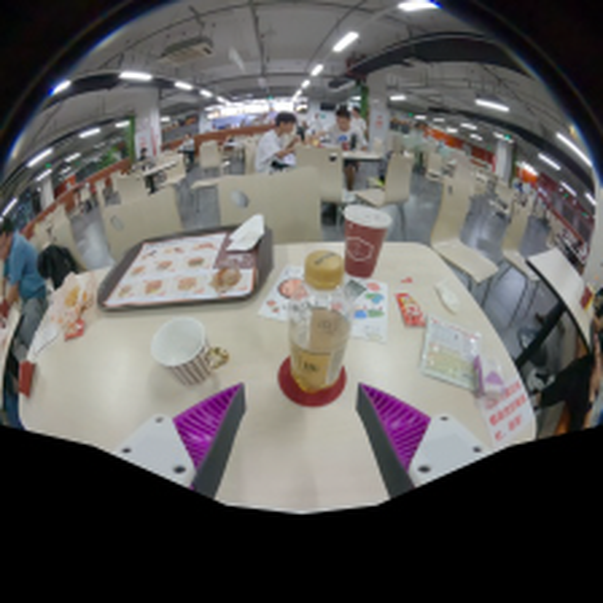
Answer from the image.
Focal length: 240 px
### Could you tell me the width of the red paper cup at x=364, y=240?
69 millimetres

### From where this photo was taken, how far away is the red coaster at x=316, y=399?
278 millimetres

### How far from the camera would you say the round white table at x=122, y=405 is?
241 millimetres

